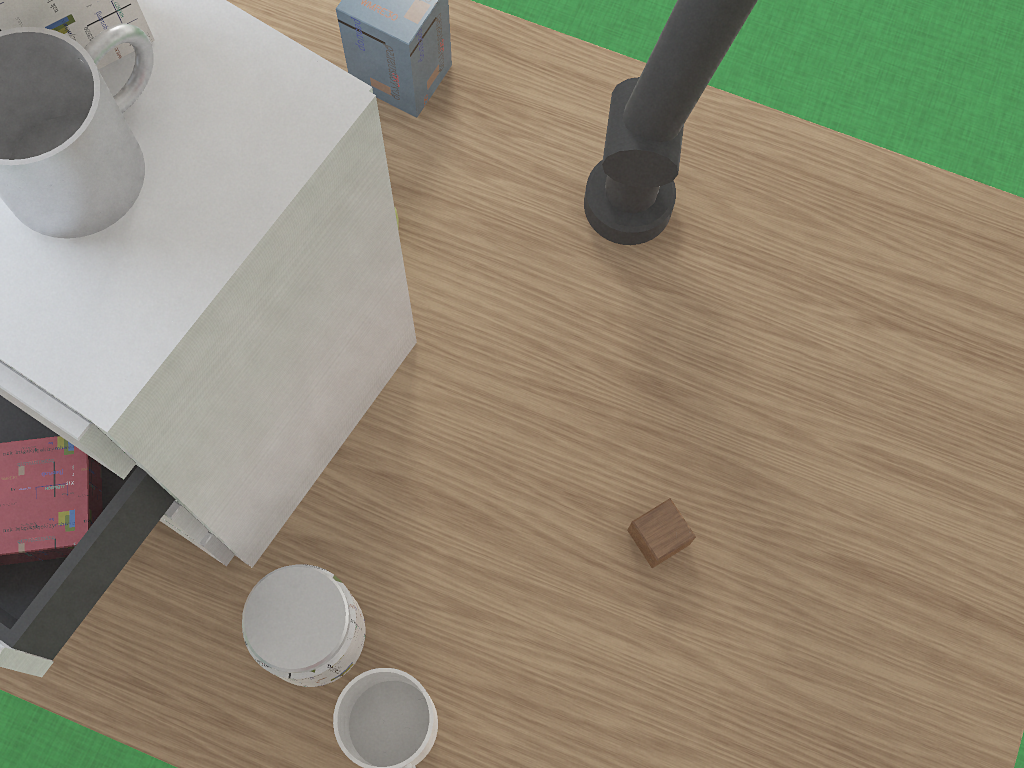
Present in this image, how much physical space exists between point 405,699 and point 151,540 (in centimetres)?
25.8

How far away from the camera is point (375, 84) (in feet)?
3.820

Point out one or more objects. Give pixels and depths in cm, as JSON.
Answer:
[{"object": "jar", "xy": [303, 625], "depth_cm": 92.6}, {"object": "cube", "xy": [661, 533], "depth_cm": 101.8}]

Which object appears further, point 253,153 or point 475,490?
point 475,490

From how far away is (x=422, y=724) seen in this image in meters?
1.000

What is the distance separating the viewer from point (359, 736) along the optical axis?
39.24 inches

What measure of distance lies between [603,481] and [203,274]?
488 millimetres

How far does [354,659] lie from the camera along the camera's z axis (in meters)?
0.999

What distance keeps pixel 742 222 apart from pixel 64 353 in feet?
2.248

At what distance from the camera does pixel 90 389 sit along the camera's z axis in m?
0.657

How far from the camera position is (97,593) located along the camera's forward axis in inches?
32.01

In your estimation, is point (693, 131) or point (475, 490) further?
point (693, 131)

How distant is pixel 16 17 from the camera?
0.647 meters

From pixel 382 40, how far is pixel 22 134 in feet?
1.475

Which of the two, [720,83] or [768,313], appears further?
[720,83]

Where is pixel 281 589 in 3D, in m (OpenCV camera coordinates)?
(-0.176, 0.157, 0.935)

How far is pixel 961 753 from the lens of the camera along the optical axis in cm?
100.4

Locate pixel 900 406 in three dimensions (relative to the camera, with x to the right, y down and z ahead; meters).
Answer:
(0.348, 0.020, 1.098)
